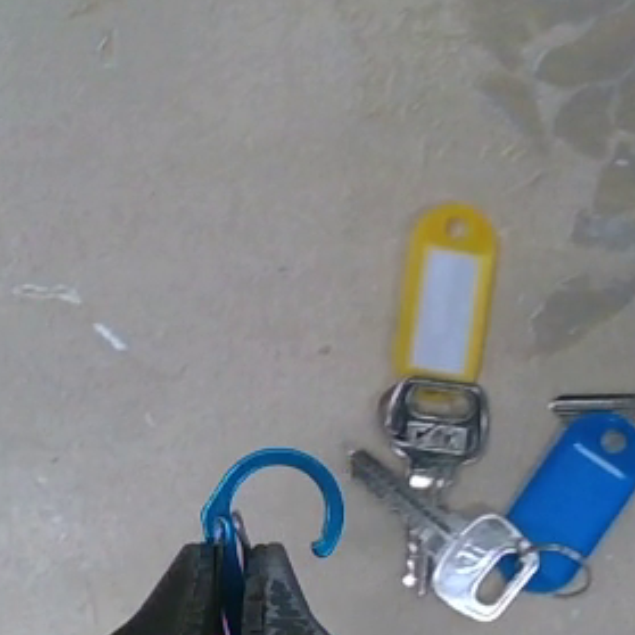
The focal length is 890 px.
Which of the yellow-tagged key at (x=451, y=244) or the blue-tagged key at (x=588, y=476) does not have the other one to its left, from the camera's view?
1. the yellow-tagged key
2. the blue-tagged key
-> 1. the yellow-tagged key
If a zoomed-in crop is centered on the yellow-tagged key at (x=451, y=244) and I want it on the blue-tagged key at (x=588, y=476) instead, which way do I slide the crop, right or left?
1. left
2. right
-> 2. right
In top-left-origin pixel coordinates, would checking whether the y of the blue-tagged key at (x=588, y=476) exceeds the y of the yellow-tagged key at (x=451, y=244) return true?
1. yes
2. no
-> 1. yes
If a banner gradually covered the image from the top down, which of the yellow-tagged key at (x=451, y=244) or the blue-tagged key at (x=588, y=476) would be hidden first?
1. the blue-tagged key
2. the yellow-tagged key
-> 2. the yellow-tagged key
